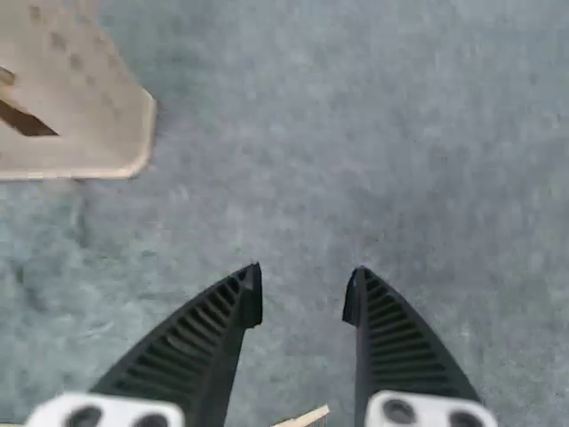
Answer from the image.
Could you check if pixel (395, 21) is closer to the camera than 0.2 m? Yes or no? no
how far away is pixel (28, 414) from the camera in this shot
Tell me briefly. Looks like 0.246 m.
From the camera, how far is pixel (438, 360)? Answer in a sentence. The depth is 0.089 m.
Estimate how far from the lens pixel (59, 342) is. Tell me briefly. Somewhere near 0.256 m.
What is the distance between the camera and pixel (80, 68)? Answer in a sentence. Its depth is about 0.213 m.
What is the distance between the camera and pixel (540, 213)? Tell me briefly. 0.255 m.
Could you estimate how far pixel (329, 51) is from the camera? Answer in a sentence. Its depth is about 0.299 m.
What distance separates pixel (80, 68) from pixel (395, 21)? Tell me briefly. roughly 0.219 m
